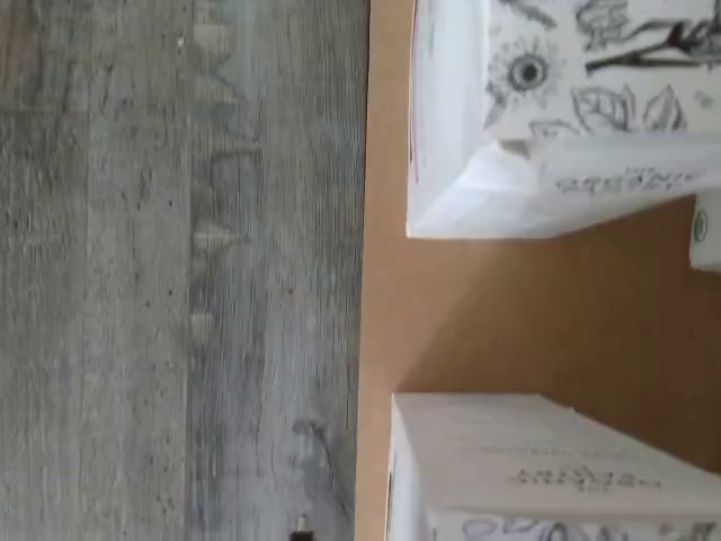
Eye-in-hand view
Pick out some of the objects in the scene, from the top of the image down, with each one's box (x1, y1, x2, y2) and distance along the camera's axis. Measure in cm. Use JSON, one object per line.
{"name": "brown cardboard sheet", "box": [356, 0, 721, 541], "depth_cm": 30.4}
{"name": "white printed box", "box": [407, 0, 721, 238], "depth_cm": 12.1}
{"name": "white printed box", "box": [386, 394, 721, 541], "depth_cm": 15.1}

